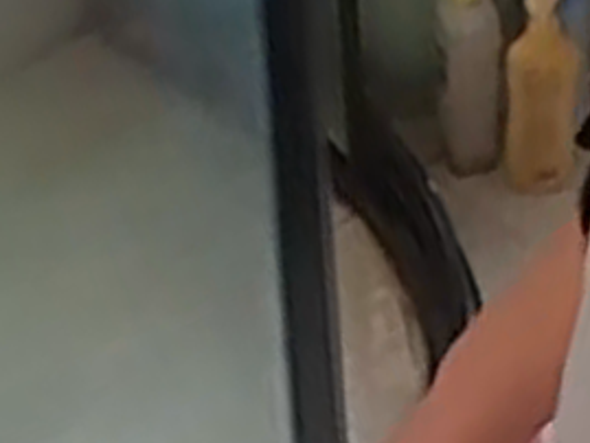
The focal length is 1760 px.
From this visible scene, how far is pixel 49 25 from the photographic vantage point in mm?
1822

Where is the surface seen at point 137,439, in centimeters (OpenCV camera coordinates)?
(-14.6, 20.2, 162.1)

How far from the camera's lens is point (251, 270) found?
171.3cm

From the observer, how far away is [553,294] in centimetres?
61.5

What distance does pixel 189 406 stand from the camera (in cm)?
162.9

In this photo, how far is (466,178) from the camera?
5.752ft

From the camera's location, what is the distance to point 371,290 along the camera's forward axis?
1719 mm

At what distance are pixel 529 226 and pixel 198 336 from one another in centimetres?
33.3

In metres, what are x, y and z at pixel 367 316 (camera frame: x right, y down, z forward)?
(0.071, 0.094, 1.737)

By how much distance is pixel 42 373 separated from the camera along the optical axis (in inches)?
65.25

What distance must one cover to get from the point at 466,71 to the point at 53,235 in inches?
17.03

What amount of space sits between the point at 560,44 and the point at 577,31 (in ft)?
0.07

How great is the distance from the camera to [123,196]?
175.6cm

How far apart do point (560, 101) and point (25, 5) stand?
21.64 inches

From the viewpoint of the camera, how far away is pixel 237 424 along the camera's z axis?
1616 millimetres

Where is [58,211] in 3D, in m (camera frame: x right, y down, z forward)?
(-0.235, -0.010, 1.735)

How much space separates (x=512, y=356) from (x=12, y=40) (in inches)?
48.79
